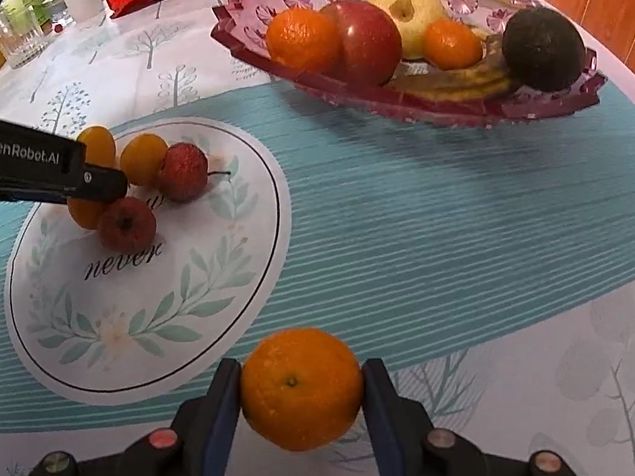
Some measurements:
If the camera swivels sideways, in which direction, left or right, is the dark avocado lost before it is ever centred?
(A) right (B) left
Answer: (B)
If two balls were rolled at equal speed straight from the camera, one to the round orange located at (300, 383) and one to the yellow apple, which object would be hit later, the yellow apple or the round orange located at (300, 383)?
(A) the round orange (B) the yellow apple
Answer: (B)
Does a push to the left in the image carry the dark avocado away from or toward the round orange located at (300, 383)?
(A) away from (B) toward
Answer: (B)
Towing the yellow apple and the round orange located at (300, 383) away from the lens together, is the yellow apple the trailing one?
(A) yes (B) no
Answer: (B)
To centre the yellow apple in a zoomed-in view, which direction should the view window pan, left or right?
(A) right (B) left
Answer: (A)
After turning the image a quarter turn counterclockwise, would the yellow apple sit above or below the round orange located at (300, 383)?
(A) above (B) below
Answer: (A)
